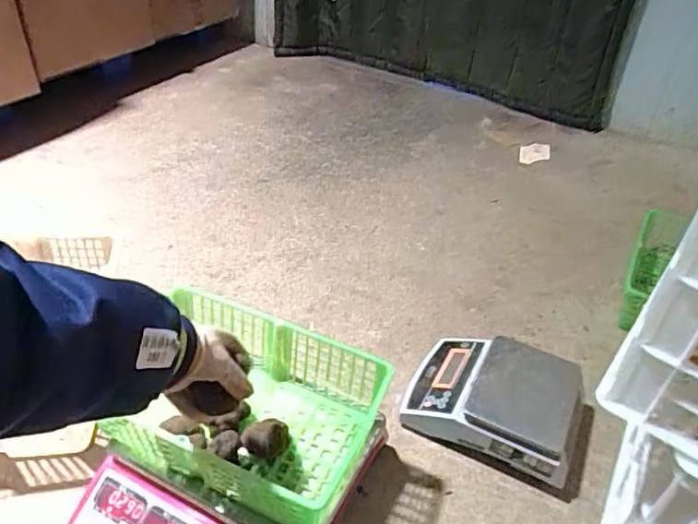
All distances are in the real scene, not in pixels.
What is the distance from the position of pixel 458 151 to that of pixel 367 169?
1.044 ft

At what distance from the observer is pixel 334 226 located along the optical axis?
1318mm

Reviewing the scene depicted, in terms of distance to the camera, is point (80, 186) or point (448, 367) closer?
point (448, 367)

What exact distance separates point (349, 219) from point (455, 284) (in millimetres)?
325

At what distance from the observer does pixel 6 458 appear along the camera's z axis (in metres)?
0.782

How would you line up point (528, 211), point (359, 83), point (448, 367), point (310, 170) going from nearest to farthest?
1. point (448, 367)
2. point (528, 211)
3. point (310, 170)
4. point (359, 83)

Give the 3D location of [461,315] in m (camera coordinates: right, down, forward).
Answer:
(0.220, 0.104, 1.099)

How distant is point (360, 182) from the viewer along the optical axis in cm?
149.9

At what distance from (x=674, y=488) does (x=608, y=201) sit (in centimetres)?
101.3

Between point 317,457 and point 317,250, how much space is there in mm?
597

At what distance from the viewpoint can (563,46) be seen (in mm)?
1709

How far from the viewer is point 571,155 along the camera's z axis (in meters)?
1.662

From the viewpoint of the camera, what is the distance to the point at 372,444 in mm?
725

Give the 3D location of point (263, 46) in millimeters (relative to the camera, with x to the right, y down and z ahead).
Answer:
(-358, -900, 2355)

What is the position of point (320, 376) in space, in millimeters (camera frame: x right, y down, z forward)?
(-39, 156, 765)

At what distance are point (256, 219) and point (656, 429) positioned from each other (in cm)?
97.7

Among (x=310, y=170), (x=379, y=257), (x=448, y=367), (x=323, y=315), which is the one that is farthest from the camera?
(x=310, y=170)

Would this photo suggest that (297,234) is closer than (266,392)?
No

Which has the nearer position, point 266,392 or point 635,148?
point 266,392

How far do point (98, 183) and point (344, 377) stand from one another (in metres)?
0.934

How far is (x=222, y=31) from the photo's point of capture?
2.260 meters

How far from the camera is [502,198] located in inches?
57.62

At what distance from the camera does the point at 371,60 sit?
7.643 ft
